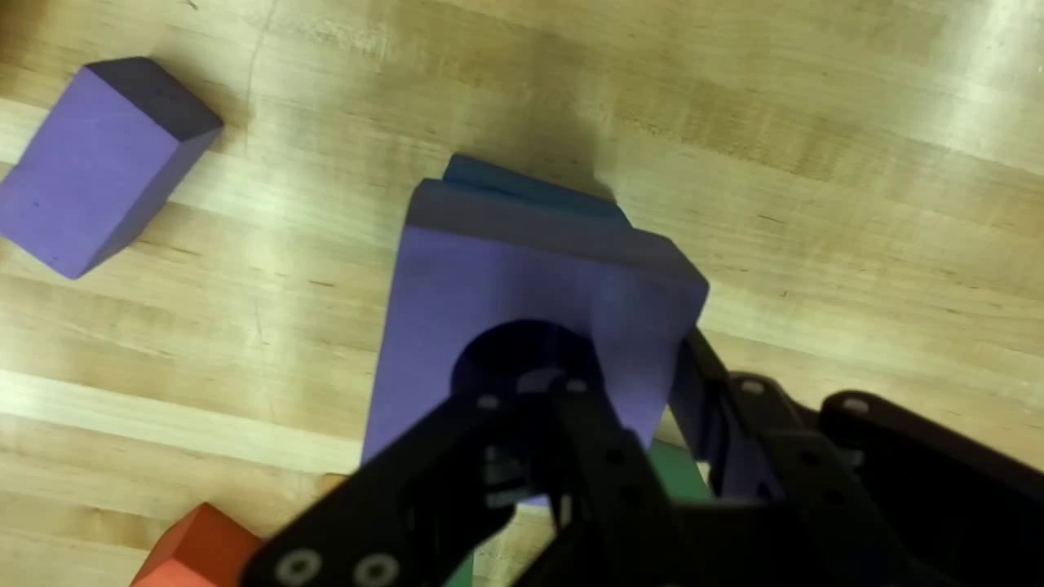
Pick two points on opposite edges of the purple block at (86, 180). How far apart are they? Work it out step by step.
Physical size ~ 8.4 cm
Edges: (30, 253), (170, 75)
Size in the image = sqrt((170 - 30)**2 + (253 - 75)**2) = 226 px
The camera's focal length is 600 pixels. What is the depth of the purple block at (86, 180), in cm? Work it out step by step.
Depth = focal length * physical size / size in the image = 600 * 8.4 / 226 = 22.3 cm
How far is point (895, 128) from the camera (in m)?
0.245
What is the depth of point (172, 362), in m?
0.284
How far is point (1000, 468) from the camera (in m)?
0.100
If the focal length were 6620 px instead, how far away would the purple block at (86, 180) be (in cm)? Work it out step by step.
Depth = focal length * physical size / size in the image = 6620 * 8.4 / 226 = 246.1 cm
